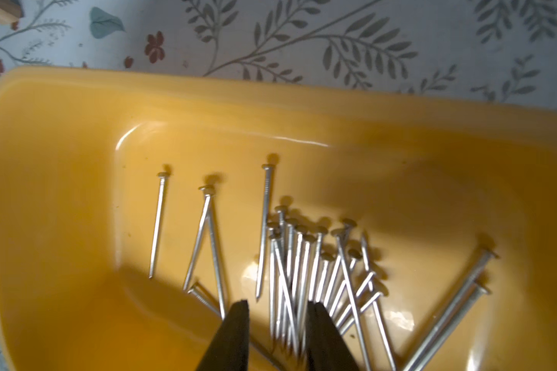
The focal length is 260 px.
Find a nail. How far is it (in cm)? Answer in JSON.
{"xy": [161, 175], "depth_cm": 15.6}
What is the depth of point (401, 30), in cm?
10.8
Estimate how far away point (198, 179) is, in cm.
15.2
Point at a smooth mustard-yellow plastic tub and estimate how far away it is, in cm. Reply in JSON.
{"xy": [448, 175], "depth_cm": 10.4}
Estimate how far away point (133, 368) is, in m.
0.156
